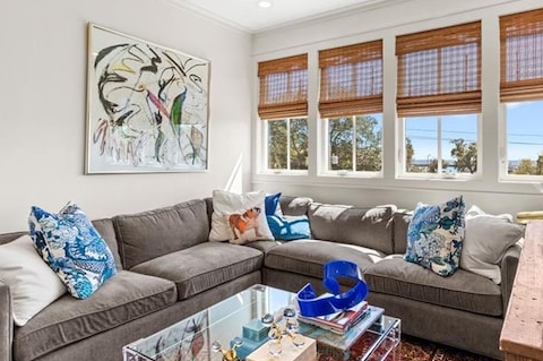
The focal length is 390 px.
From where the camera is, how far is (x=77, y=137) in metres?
2.93

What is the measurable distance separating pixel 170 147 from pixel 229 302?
1.77 metres

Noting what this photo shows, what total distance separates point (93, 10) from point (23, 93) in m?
0.85

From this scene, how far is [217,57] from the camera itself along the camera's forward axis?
13.3ft

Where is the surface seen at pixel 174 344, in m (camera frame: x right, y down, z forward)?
(-0.44, 0.76, 1.79)

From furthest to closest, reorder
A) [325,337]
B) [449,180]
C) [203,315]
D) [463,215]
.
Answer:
[449,180] → [463,215] → [203,315] → [325,337]

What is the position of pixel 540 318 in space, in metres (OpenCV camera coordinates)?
(0.59, 0.31, 0.83)

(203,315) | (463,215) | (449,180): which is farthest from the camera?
(449,180)

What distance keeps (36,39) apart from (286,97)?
2.37 meters

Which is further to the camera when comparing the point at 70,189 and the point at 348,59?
the point at 348,59

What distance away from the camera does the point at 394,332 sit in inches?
75.8

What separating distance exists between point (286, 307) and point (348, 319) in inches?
16.0

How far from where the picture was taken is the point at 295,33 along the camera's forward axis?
4.17 m

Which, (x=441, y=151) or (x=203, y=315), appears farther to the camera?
(x=441, y=151)

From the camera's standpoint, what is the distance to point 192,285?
8.41ft

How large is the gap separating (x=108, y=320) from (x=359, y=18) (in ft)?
10.9

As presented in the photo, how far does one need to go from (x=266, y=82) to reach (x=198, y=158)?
50.6 inches

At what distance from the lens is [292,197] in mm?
4015

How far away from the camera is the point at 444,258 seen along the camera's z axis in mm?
2469

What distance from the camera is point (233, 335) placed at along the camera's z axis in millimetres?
1870

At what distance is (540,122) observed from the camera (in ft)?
9.72

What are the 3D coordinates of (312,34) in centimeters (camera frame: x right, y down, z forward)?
(43, -151, 405)

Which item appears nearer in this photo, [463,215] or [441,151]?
[463,215]
